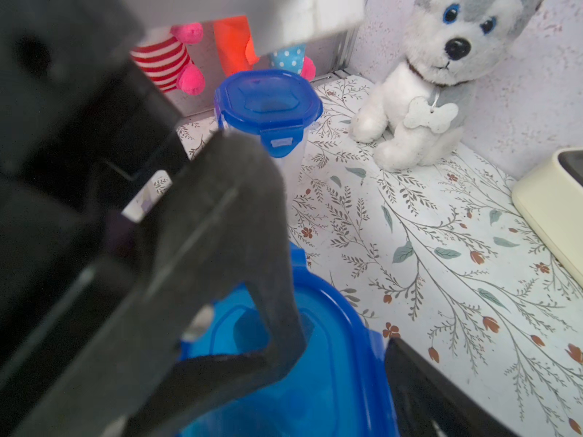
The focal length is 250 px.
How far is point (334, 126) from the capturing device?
1.438ft

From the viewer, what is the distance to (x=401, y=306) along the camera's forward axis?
27.1cm

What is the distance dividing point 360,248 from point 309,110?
0.172 metres

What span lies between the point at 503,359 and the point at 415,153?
23.1 centimetres

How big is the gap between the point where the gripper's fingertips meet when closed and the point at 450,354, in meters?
0.233

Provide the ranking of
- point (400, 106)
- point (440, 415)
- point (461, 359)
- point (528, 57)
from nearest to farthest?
point (440, 415) → point (461, 359) → point (400, 106) → point (528, 57)

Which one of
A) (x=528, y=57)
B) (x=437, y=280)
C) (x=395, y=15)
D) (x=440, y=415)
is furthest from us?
(x=395, y=15)

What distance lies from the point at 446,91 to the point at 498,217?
0.176m

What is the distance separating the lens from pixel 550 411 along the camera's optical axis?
9.35 inches

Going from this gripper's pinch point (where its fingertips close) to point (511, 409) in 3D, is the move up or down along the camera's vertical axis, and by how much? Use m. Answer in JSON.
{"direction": "down", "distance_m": 0.103}

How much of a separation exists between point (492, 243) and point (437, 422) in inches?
13.06

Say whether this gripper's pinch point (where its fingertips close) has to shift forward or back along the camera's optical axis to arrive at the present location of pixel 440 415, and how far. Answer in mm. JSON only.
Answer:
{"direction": "back", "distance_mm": 22}

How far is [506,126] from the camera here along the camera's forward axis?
16.79 inches

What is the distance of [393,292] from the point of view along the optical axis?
27.8cm

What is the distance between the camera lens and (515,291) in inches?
11.77

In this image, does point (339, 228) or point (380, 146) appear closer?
point (339, 228)

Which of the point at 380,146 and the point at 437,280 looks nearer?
the point at 437,280

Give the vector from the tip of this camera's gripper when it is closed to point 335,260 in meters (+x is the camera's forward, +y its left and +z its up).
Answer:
(0.195, -0.059, 0.004)

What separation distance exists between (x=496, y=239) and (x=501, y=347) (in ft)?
0.428

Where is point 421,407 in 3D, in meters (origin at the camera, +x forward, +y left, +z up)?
(0.084, -0.041, -0.056)

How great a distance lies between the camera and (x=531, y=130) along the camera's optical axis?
0.406 m

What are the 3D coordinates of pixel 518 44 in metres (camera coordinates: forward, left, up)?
(0.381, -0.320, 0.231)

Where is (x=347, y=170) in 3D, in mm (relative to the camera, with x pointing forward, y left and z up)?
(379, -82, 68)

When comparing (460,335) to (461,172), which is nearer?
(460,335)

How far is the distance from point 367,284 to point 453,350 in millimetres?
91

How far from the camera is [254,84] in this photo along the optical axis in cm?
20.4

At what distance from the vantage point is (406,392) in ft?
0.293
